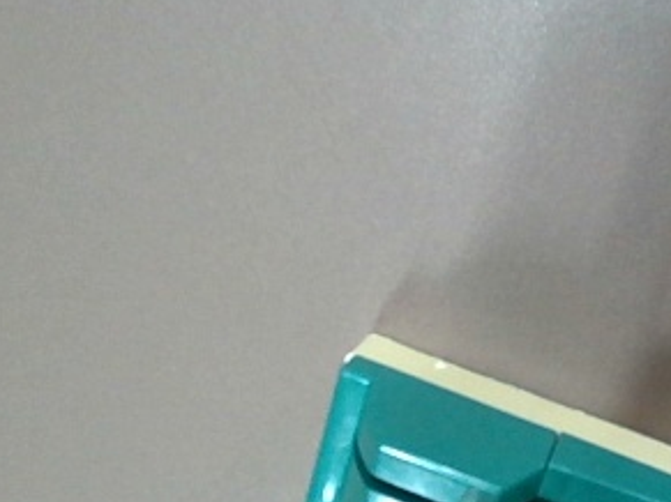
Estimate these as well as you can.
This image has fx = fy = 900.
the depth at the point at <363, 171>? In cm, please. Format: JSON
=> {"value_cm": 21.6}
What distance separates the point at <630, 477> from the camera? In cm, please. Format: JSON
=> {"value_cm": 18.1}
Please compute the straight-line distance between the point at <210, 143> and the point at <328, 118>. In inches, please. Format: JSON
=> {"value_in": 1.2}
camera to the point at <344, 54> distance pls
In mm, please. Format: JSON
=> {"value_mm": 212}
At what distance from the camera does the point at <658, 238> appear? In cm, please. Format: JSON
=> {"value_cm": 19.3}
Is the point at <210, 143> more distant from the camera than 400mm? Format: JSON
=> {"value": false}
